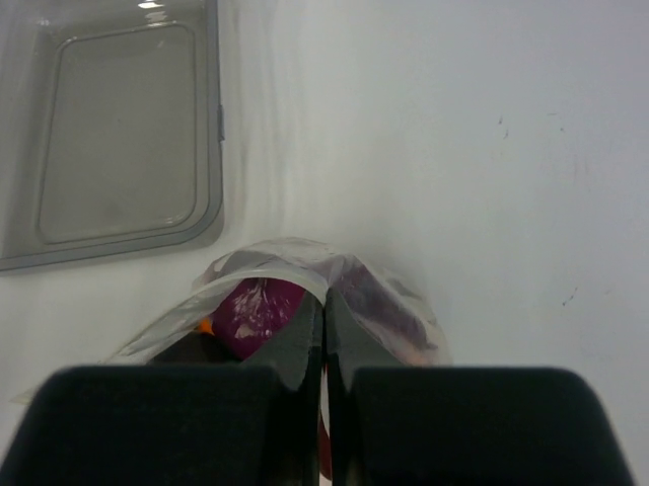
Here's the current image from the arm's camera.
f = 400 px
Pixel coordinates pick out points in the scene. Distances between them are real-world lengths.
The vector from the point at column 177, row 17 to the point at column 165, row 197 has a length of 10.7 inches.
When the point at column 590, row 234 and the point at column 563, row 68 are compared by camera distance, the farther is the point at column 563, row 68.
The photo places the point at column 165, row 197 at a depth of 17.4 inches.
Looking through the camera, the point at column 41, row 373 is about 15.2 inches away.
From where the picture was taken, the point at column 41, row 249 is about 17.0 inches away.
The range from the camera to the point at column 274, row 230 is 16.5 inches.
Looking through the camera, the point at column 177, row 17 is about 20.9 inches away.
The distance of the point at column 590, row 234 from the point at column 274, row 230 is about 12.7 inches.
